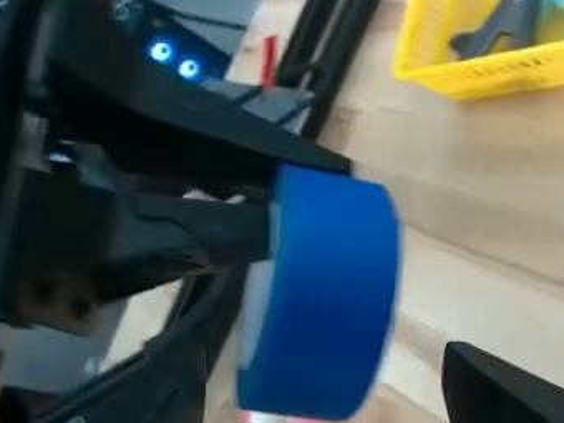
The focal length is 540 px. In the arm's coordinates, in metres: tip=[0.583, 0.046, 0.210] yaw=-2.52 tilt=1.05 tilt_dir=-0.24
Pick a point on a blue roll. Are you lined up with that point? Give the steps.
Blue roll: at (320, 291)
Going straight down, the gripper lands at: (338, 374)
Gap right in the image ≈ 0.007 m, ignoring height (the point only appears left of the landing spot because of the viewpoint)
Gap up in the image ≈ 0.013 m
Image right, in the arm's axes = (cos(yaw), sin(yaw)) = (cos(-2.52), sin(-2.52)) = (-0.813, -0.582)
Image up, in the arm's axes = (-sin(yaw), cos(yaw)) = (0.582, -0.813)
Move = gap right × image right + gap up × image up = 0.007 × (-0.813, -0.582) + 0.013 × (0.582, -0.813) = (0.002, -0.015) m
Goal = tip + move = (0.583, 0.046) + (0.002, -0.015) = (0.585, 0.031) m
Length of the move = √(0.002² + (-0.015)²) = 0.015 m
Lined up (within 0.02 m)? 0.015 < 0.02, so yes
